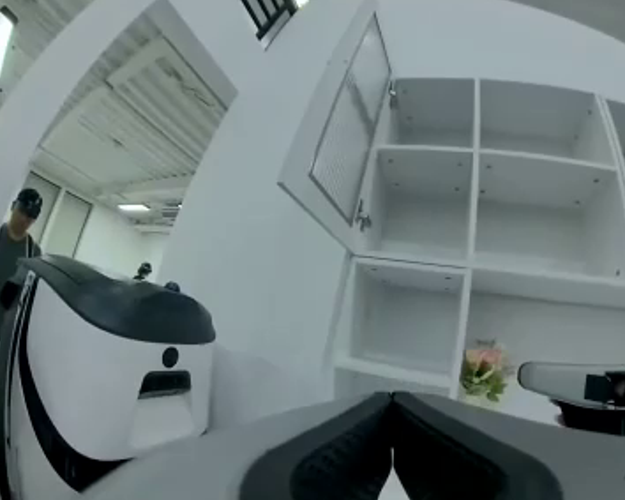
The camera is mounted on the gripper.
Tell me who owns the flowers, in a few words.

Can't tell from the photo

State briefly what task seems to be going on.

Unclear; perhaps a robot working near an open cabinet

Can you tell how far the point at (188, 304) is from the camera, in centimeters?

It's roughly 74.3 cm from the lens.

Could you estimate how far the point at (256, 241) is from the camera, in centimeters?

Its depth is about 113.6 cm.

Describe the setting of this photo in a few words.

An indoor room with white walls and shelving

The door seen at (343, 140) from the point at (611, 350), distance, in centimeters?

About 94.2 cm.

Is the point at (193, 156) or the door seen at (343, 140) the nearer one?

Pretty sure it's the door seen at (343, 140).

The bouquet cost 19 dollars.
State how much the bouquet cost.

19 dollars

